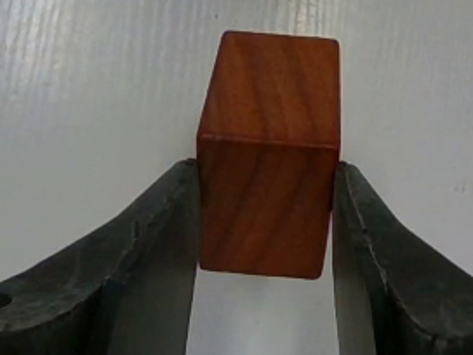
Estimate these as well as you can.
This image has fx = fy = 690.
Could you tell me whether the reddish-brown cube at (270, 148) would fit into a gap 50 mm wide?
=> Yes
I'd like the real length of the reddish-brown cube at (270, 148), please. (in millimeters)
=> 57
How far does the camera sit from the reddish-brown cube at (270, 148) in millimeters?
=> 139
